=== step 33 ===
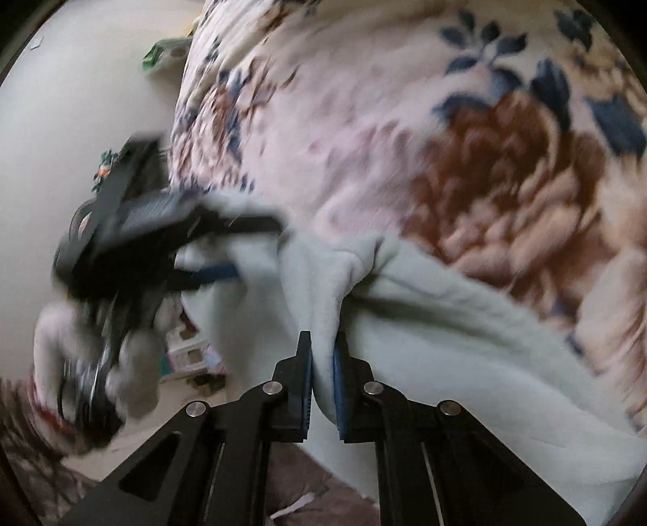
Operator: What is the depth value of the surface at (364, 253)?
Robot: Approximately 0.14 m.
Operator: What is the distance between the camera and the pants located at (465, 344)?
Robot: Approximately 0.12 m.
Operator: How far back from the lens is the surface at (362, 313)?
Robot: Approximately 0.15 m.
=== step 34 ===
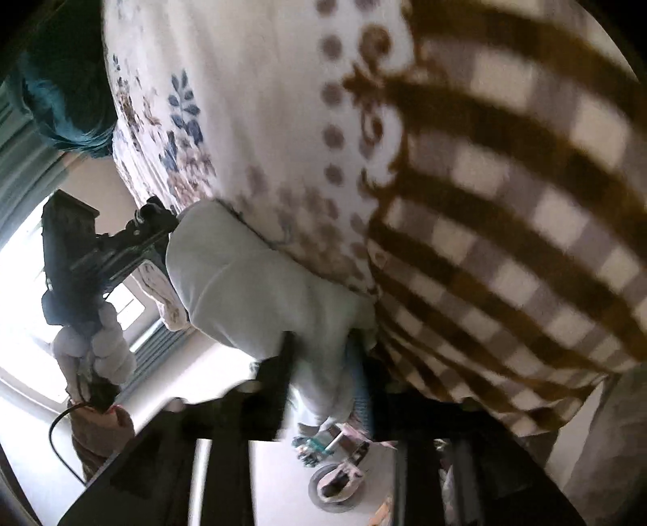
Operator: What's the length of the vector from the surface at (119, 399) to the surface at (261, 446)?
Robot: Approximately 2.22 m.
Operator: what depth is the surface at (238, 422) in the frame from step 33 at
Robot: Approximately 0.06 m.
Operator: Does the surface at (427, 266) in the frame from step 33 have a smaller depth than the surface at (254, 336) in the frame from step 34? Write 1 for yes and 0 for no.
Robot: 1
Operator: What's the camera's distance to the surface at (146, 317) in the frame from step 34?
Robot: Approximately 2.78 m.
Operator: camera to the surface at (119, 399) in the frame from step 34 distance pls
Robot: Approximately 2.30 m.
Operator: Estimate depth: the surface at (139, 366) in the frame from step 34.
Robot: Approximately 2.63 m.
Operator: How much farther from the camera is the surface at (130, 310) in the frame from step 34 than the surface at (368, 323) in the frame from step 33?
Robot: 2.47 m.
